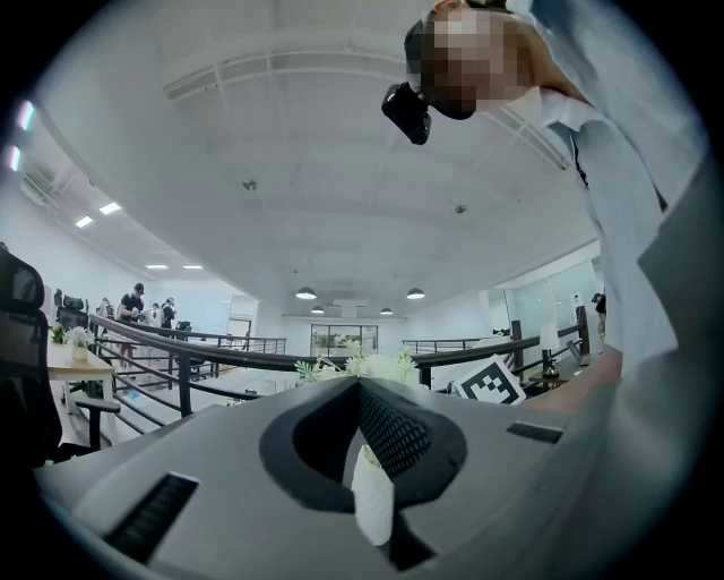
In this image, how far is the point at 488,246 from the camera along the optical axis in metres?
3.63

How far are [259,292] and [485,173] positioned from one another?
617.5 cm

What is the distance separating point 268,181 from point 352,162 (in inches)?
60.83

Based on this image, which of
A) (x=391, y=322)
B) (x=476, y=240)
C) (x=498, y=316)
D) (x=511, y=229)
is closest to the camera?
(x=511, y=229)

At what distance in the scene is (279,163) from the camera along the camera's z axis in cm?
226.1

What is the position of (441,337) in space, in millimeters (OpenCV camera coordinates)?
(2867, 1681, 5748)

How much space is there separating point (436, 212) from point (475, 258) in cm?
176.9

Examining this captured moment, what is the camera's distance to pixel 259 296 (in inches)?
185.87

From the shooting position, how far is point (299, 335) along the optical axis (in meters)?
6.87

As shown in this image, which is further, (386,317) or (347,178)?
(386,317)

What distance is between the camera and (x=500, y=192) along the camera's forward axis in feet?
8.53

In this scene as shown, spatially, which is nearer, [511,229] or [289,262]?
[511,229]

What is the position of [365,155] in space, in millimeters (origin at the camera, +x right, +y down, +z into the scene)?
(56, -2102, 2262)

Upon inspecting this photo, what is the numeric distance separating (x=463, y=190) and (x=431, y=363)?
3381mm

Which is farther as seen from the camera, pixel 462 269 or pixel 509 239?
pixel 462 269

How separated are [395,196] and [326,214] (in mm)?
1521

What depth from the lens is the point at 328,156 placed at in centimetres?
225.9

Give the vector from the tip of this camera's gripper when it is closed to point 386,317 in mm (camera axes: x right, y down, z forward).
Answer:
(1039, 1139, 7265)

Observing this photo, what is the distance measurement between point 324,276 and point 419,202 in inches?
171.42

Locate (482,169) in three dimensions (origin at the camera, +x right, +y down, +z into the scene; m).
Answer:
(2.081, -2.104, 2.234)

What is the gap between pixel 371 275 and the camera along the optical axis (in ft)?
20.86

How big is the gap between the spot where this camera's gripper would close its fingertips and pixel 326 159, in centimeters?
311.8

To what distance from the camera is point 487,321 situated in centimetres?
412.0

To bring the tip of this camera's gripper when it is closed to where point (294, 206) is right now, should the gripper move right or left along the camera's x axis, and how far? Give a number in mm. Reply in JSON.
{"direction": "left", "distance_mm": 1434}

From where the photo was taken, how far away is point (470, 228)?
150.15 inches

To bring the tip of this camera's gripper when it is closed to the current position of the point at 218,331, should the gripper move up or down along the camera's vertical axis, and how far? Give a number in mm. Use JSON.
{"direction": "down", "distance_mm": 1229}

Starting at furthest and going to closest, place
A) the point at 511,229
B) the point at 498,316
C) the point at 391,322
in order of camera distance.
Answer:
the point at 391,322
the point at 498,316
the point at 511,229
